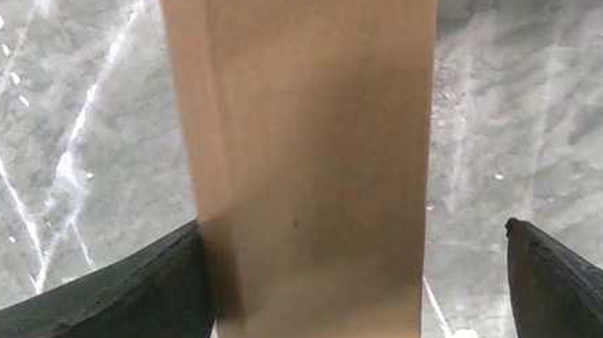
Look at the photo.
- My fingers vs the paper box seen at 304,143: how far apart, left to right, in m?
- 0.01 meters left
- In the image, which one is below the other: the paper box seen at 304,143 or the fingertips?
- the fingertips
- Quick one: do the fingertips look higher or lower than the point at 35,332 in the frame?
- higher
